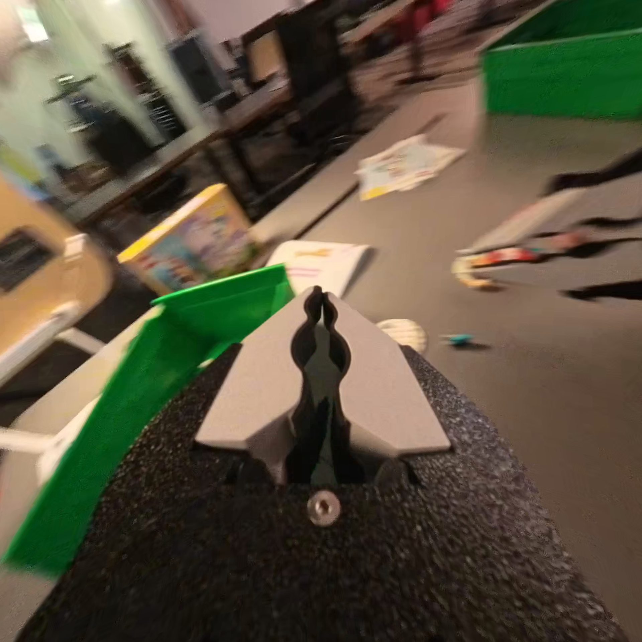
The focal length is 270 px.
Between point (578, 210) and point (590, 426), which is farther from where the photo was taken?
point (590, 426)

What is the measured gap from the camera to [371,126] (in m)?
2.66

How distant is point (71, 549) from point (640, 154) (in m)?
0.52

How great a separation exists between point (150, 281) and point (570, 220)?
1.674 feet

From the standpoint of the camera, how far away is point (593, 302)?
26.1 cm

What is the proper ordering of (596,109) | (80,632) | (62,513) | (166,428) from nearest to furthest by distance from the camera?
(80,632), (166,428), (62,513), (596,109)

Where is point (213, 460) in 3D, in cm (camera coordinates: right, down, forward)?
(-2.4, 3.2, 6.1)

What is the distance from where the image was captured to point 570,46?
1.247 ft

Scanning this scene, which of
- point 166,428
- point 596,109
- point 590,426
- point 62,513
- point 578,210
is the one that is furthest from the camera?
point 596,109

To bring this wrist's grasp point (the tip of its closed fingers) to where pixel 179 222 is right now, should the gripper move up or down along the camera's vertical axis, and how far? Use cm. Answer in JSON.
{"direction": "up", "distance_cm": 14.3}

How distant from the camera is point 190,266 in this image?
1.533 ft

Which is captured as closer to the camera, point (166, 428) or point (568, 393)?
point (166, 428)

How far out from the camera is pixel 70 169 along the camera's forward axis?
4161mm

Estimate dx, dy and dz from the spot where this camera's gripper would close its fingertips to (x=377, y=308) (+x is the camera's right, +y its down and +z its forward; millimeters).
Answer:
(74, -2, 205)

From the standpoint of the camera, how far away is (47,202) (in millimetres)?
3940

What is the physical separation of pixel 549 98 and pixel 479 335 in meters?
0.46

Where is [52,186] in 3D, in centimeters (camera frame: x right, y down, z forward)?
(-411.5, -206.6, 412.6)

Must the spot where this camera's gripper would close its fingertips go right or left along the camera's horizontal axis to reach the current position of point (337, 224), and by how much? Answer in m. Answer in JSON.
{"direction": "right", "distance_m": 0.031}

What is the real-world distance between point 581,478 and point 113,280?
260.5 cm

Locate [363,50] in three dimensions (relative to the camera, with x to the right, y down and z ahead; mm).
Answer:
(763, -4880, 4856)

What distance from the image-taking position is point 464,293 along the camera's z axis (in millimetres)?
321

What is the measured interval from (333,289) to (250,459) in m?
0.35

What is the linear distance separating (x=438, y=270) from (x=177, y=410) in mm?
356

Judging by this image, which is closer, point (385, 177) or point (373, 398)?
point (373, 398)

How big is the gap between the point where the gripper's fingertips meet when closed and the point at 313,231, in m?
0.41

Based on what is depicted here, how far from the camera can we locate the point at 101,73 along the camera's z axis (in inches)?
165.41

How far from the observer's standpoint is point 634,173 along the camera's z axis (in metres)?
0.15
